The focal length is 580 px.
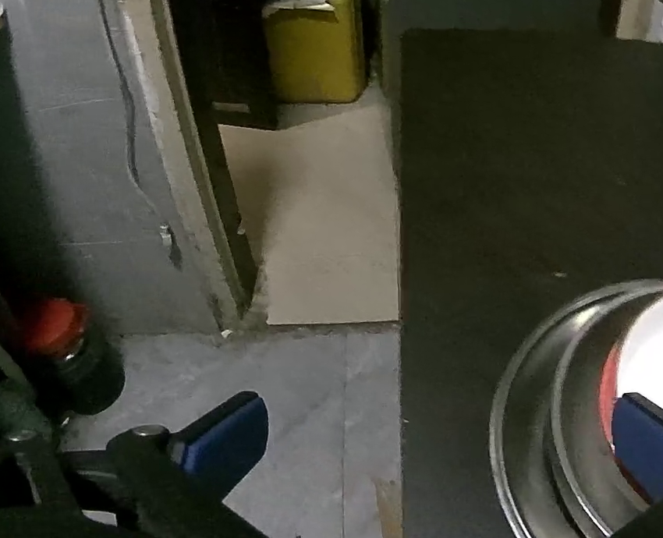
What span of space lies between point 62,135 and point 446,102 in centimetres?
73.8

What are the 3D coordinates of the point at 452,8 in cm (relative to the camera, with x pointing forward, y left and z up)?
(110.6, -23.5, 54.3)

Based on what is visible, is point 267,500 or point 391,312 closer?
point 267,500

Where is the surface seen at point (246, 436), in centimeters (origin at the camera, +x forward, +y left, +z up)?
(13.1, 2.1, -3.9)

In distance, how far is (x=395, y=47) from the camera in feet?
3.982

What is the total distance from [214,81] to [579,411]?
1.704 m

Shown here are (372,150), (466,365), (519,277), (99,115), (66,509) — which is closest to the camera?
(66,509)

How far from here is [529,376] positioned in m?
0.217

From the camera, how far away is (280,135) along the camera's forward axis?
175.3cm

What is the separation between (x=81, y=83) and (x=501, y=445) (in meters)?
0.860

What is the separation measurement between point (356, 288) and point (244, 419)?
1.176 meters

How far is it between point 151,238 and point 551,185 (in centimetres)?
87.3

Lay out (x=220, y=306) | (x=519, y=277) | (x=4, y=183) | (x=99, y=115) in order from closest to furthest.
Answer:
1. (x=519, y=277)
2. (x=99, y=115)
3. (x=4, y=183)
4. (x=220, y=306)

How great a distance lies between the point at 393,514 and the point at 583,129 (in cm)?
46.3

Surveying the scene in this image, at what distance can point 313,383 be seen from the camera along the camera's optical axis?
115.2cm

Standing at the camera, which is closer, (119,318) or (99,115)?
(99,115)

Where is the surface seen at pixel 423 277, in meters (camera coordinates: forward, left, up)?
(0.304, -0.048, -0.004)

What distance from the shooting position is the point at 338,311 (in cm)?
126.8

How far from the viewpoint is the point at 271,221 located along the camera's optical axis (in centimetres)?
149.0

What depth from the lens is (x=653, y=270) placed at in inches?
11.32

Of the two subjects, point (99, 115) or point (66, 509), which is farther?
point (99, 115)

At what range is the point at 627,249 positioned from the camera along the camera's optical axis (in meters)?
0.300

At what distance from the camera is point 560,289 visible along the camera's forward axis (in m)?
0.287
